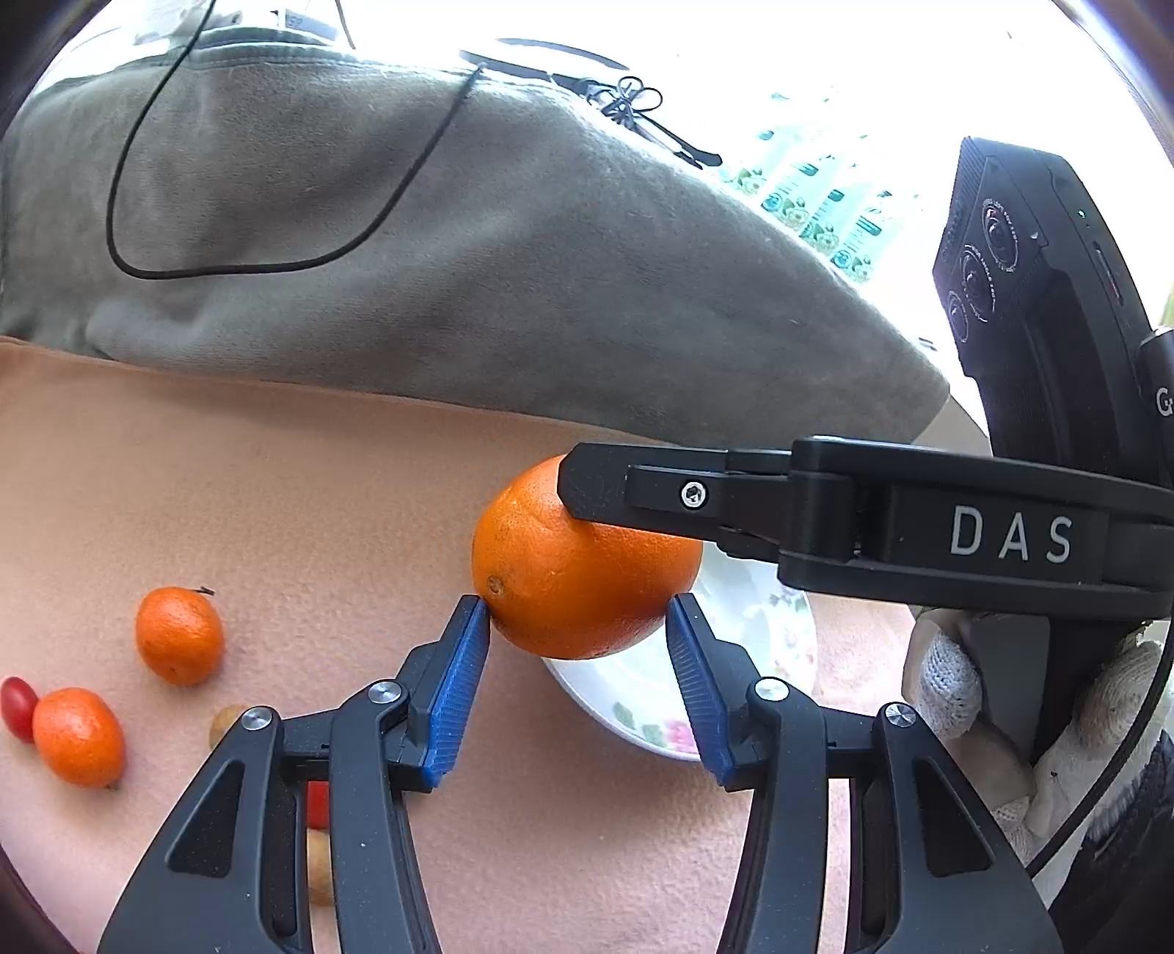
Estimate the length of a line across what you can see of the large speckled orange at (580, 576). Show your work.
Real size ≈ 5.8 cm
Edges: (481, 516), (658, 624)
Size in the image = √((658 − 481)² + (624 − 516)²) = 207 px
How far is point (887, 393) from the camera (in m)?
0.327
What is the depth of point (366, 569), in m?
0.178
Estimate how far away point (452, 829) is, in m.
0.120
